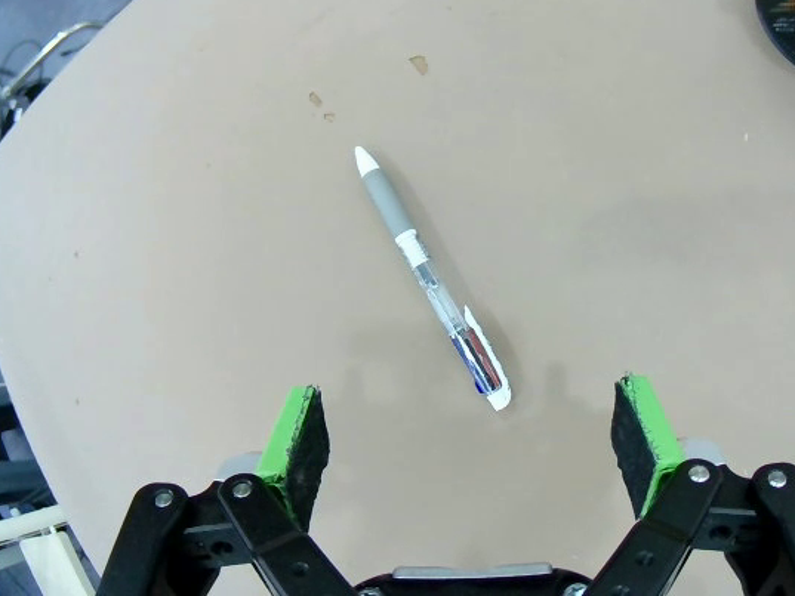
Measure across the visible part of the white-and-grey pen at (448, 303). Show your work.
Physical span ≈ 13.9 cm
Opposite edges: (361, 146), (505, 406)
Apparent span = √((505 - 361)² + (406 - 146)²) = 297 px
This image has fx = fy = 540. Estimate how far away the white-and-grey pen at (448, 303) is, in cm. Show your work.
Distance from the camera = focal length × physical span / apparent span = 540 × 13.9 / 297 = 25.3 cm
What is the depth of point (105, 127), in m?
0.290
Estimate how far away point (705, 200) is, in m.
0.235
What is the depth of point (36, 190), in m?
0.295
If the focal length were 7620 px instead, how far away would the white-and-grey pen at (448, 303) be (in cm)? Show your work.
Distance from the camera = focal length × physical span / apparent span = 7620 × 13.9 / 297 = 356.6 cm
